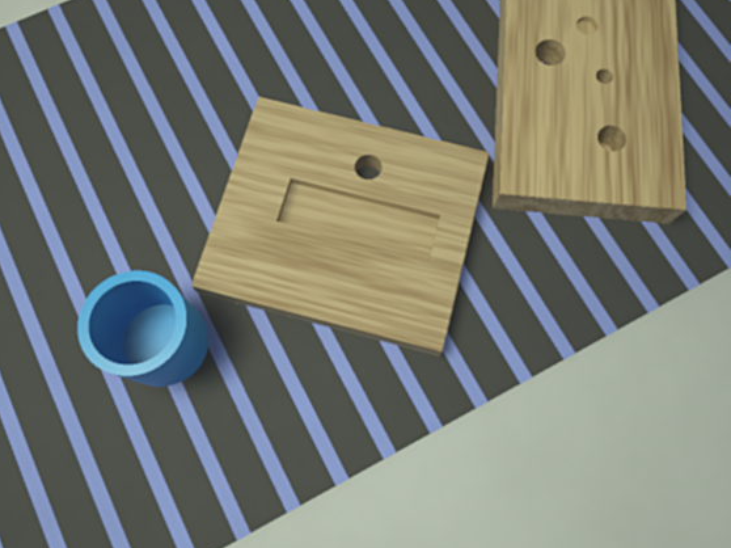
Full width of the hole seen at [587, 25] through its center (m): 0.012
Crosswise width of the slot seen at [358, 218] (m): 0.026
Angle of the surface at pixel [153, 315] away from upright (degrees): 89
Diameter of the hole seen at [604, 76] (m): 0.010
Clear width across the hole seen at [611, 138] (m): 0.016
